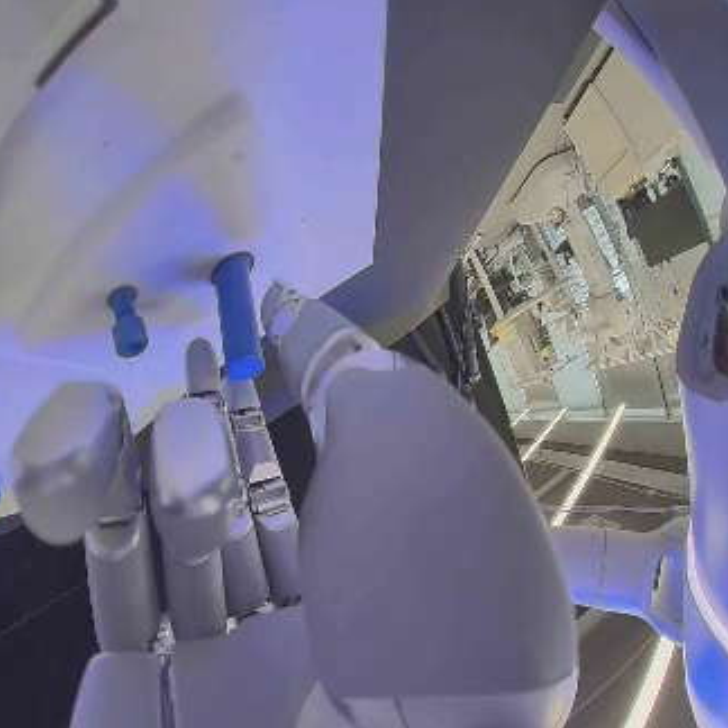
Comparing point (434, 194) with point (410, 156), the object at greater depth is point (434, 194).
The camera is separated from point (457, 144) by 6.4 inches.
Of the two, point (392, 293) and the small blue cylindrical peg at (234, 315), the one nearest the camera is the small blue cylindrical peg at (234, 315).
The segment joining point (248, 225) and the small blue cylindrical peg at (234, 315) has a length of 1.3 inches.
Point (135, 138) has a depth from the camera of 2.3 inches.
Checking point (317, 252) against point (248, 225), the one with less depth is point (248, 225).
